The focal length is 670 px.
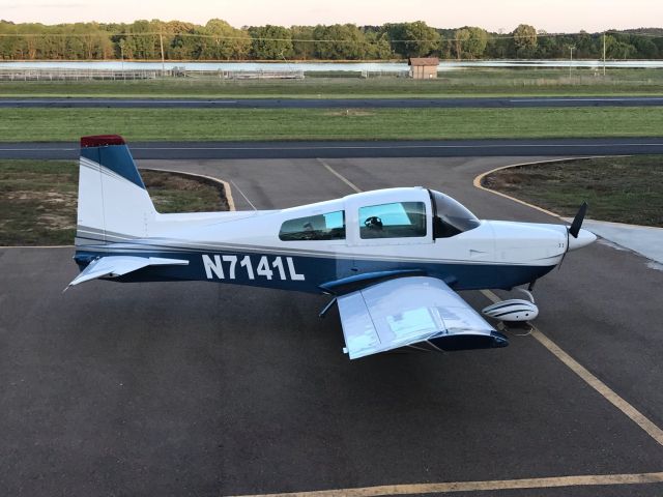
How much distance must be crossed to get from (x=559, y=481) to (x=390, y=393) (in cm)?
256

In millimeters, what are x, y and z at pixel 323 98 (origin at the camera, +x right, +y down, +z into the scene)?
(-707, -13631, 60656)

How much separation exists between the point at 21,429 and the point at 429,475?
476 centimetres

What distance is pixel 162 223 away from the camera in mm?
11023

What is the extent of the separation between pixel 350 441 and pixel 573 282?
7.47 m

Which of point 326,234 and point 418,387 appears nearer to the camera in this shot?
point 418,387

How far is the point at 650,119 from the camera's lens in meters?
44.8

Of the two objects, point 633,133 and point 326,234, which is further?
point 633,133

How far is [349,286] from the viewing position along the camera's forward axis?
1059 cm

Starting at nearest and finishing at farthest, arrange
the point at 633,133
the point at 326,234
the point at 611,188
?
1. the point at 326,234
2. the point at 611,188
3. the point at 633,133

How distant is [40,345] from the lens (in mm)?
10297

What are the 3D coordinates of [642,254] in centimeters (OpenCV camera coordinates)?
(709, 13, 1516)

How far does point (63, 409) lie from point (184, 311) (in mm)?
3690

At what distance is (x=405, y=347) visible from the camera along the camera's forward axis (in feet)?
25.4

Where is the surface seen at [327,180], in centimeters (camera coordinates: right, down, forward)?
(-14, -256, 2516)

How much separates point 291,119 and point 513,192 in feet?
80.4

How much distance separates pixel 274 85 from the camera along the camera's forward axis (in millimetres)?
74938

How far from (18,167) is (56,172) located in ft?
6.98

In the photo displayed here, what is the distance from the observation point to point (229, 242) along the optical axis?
1073 cm

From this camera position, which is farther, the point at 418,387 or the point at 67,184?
the point at 67,184

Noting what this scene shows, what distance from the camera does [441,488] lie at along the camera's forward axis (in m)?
6.71

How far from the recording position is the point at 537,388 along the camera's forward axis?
349 inches

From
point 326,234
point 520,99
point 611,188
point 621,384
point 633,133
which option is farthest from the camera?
point 520,99
